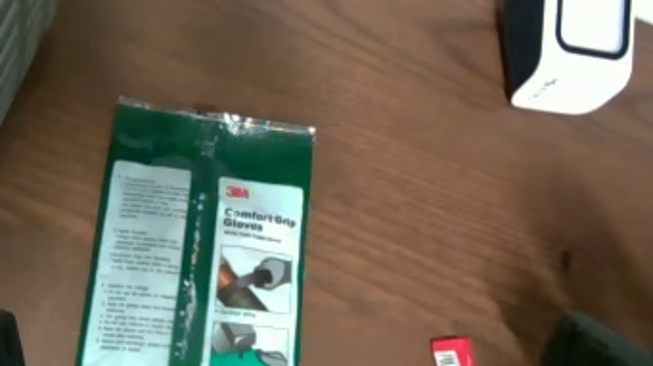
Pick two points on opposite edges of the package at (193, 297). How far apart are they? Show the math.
True span ≈ 13.6 cm
Edge pixels: (91, 284), (299, 312)
Apparent span = √((299 − 91)² + (312 − 284)²) = 210 px
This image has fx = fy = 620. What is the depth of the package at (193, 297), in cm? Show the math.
Depth = focal length × true span / apparent span = 620 × 13.6 / 210 = 40.2 cm
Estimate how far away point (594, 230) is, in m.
0.513
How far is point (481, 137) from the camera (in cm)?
51.3
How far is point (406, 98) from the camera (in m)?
0.506
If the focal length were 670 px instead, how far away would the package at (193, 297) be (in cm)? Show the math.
Depth = focal length × true span / apparent span = 670 × 13.6 / 210 = 43.4 cm
